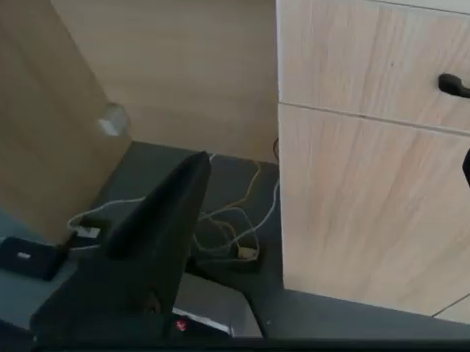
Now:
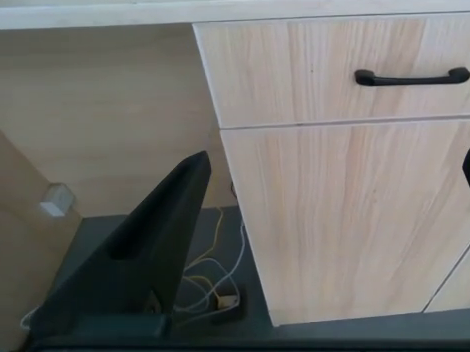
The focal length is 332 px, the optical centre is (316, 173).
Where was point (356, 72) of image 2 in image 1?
[441, 76]
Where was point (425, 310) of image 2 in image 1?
[436, 316]
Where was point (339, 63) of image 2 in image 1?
[425, 62]
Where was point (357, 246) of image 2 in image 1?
[386, 242]
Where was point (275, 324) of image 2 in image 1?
[286, 287]
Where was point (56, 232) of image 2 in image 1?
[108, 149]
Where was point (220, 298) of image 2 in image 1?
[241, 249]
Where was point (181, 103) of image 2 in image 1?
[244, 53]
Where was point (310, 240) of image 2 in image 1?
[340, 225]
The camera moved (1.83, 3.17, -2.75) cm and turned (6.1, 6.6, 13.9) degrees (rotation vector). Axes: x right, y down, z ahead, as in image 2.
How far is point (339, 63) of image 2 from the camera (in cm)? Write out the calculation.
In image 1: (425, 62)
Lens distortion: small
With the camera's turn undone = (425, 62) rotated by (-6.1, -6.6, -13.9) degrees = (358, 85)
Disparity in y = 85 - 63 = 22 px
Pixels from centre = 85 - 173 = -88 px
Depth = (focal length × move down - pixels from centre × move ahead) / disparity = (332 × 3.17 - (-88) × (-2.75)) / 22 = (1052.44 - 242) / 22 = 810.44 / 22 = 36.8 cm
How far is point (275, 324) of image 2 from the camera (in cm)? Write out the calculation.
In image 1: (286, 287)
Lens distortion: small
With the camera's turn undone = (286, 287) rotated by (-6.1, -6.6, -13.9) degrees = (280, 339)
Disparity in y = 339 - 324 = 15 px
Pixels from centre = 339 - 173 = 166 px
Depth = (focal length × move down - pixels from centre × move ahead) / disparity = (332 × 3.17 - 166 × (-2.75)) / 15 = (1052.44 - (-456.5)) / 15 = 1508.94 / 15 = 100.6 cm
